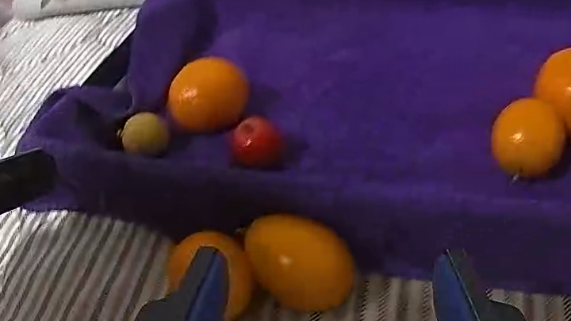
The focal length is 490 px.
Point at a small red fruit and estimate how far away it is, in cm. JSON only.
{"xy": [256, 141], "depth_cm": 21.7}
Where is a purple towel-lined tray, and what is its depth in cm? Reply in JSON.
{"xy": [401, 24], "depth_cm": 30.3}
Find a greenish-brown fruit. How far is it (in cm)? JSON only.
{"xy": [145, 133], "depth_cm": 23.3}
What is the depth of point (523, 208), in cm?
15.1
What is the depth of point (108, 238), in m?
0.214
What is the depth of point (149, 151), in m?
0.234
